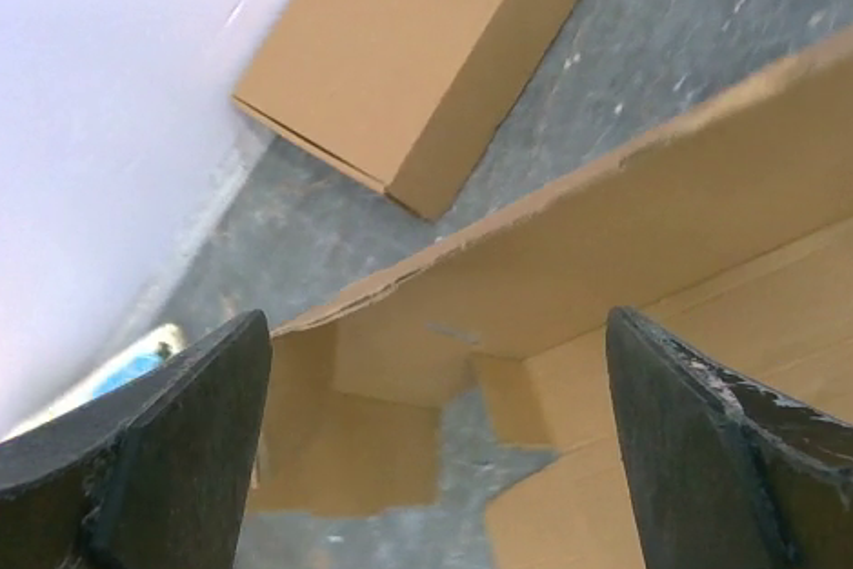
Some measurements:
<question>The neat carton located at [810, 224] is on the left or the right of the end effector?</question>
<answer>Right.</answer>
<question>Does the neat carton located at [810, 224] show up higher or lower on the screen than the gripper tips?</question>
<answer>Higher.</answer>
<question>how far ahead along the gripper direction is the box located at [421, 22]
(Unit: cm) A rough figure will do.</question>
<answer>33 cm.</answer>
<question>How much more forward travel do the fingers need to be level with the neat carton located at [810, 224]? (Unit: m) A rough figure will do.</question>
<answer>0.15 m.</answer>
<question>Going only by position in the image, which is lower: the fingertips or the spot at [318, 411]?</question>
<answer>The spot at [318, 411].</answer>
